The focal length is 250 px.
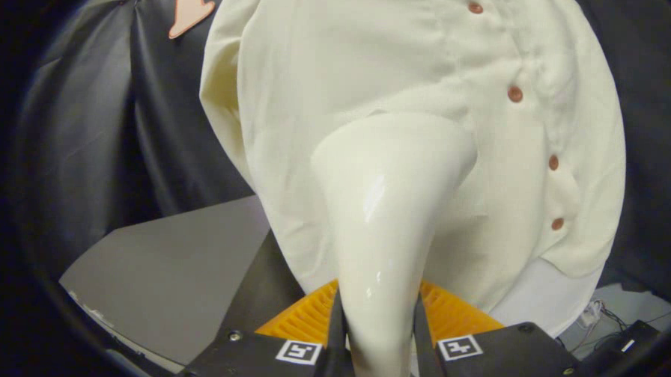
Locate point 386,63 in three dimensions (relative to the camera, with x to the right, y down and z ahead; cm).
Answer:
(3.3, -10.4, 15.4)

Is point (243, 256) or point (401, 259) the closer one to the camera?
point (401, 259)

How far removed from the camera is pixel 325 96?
0.164 metres

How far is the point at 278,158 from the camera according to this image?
185 mm

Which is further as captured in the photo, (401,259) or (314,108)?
(314,108)

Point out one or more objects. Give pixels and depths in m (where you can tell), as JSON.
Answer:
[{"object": "glossy cream garment steamer", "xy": [383, 214], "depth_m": 0.108}, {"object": "small white plug", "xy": [592, 311]}, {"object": "cream button-up shirt", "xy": [383, 64], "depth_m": 0.155}]

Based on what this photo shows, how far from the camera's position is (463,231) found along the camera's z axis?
0.176 meters

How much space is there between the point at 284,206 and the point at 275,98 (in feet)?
0.318

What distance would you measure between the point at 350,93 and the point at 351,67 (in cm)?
2.4

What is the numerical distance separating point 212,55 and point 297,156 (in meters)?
0.125

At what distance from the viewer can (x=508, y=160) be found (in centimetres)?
16.1

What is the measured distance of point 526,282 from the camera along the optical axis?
188mm

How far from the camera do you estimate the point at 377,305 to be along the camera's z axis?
98mm

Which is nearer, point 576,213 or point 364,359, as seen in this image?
point 364,359

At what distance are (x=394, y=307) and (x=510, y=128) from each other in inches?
6.82

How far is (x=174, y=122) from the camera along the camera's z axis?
1.752 feet

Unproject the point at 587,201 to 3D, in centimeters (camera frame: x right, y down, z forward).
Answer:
(27.1, 2.2, 16.0)

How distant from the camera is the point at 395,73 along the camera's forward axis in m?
0.156
